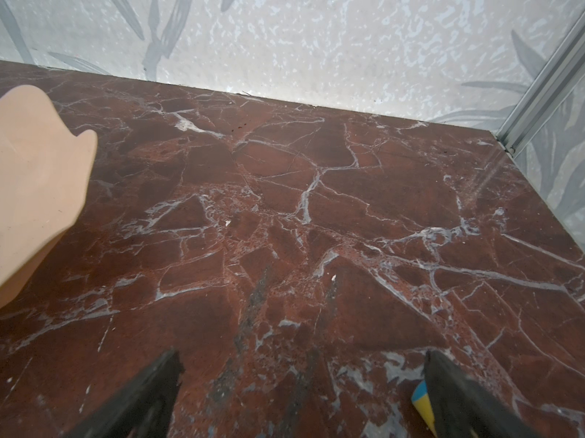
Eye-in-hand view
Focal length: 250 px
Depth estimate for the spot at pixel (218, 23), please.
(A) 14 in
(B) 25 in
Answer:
A
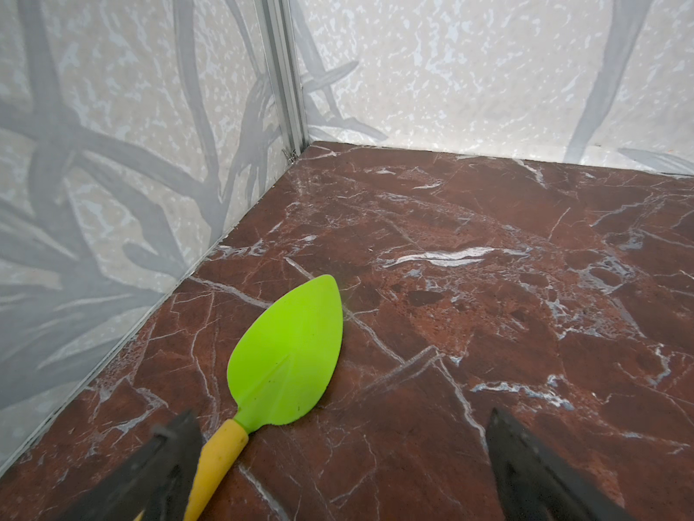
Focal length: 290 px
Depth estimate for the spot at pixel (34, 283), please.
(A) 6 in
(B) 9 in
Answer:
B
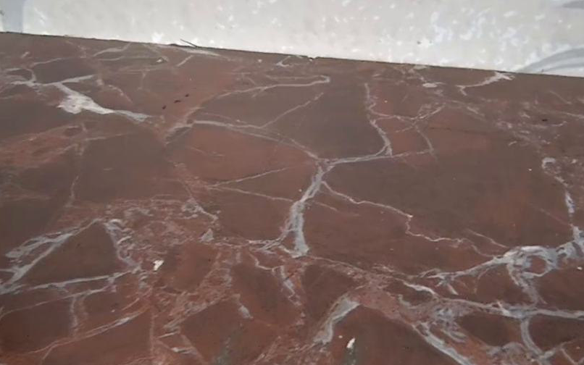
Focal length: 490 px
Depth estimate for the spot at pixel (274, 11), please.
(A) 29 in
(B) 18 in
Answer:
B
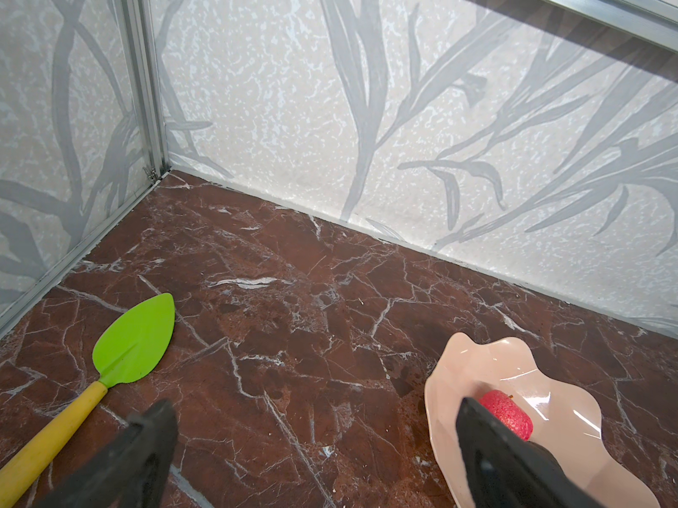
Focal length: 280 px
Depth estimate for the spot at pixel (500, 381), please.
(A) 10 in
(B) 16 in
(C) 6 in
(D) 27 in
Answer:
B
